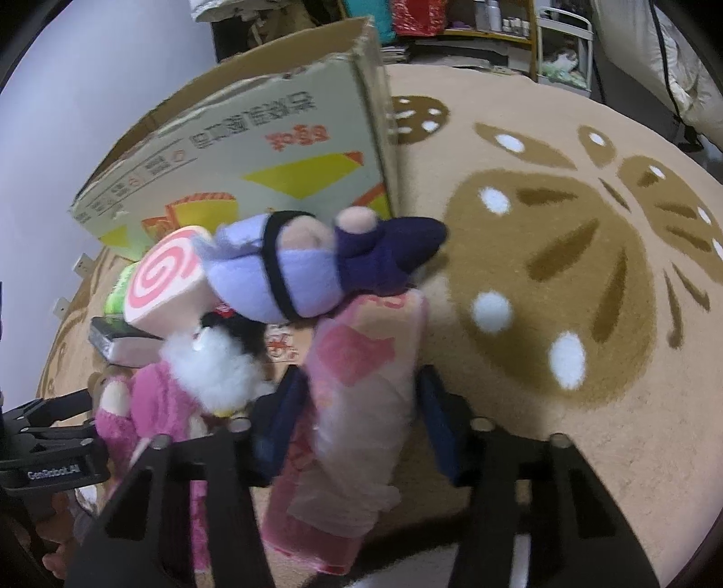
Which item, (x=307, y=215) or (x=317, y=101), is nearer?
(x=317, y=101)

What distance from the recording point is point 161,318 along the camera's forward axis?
0.13m

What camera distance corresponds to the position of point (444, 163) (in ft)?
0.59

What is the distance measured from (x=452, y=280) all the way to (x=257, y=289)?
3.75 inches

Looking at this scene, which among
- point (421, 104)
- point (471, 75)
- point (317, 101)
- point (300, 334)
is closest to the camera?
point (317, 101)

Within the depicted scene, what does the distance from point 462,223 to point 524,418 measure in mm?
112

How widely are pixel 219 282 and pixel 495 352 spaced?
12.6cm

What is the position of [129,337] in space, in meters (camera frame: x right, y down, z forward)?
(-0.140, 0.022, 0.125)

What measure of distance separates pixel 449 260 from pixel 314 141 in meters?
0.09

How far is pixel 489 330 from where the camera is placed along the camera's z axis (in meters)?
0.12

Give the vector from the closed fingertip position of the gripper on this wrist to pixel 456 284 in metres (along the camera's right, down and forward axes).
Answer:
(0.048, -0.045, 0.009)

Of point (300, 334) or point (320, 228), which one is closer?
point (320, 228)

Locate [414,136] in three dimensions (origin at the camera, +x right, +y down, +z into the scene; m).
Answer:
(0.045, -0.140, 0.207)

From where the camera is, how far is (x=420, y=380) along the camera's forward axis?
0.348ft

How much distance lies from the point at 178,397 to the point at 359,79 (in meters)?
0.15

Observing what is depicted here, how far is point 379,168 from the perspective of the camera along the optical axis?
11.1cm

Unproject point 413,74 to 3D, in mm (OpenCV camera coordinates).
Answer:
(78, -335, 310)

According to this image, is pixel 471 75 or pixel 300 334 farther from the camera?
pixel 471 75

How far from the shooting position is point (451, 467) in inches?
2.62

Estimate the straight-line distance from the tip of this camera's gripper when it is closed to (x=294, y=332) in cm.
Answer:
4.5

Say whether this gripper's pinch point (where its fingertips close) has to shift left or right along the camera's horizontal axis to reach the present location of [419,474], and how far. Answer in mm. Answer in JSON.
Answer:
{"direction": "right", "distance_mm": 24}

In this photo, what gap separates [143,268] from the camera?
0.13 metres

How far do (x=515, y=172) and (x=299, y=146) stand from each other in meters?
0.15

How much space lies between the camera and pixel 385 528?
91 millimetres

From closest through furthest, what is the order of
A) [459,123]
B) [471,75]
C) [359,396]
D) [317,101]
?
[317,101] < [359,396] < [459,123] < [471,75]

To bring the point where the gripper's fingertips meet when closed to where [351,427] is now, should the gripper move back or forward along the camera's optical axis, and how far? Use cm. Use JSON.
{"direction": "back", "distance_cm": 3.2}

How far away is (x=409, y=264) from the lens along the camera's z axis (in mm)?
111
